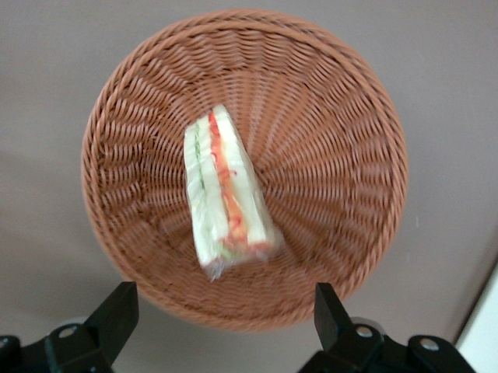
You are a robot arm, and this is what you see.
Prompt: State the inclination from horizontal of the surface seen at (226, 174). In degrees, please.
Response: 48

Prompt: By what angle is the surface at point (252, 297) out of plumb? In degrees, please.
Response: 34

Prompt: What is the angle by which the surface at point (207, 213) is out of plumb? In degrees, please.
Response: 37

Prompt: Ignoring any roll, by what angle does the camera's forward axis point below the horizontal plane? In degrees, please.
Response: 77

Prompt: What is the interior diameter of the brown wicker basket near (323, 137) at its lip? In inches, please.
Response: 11

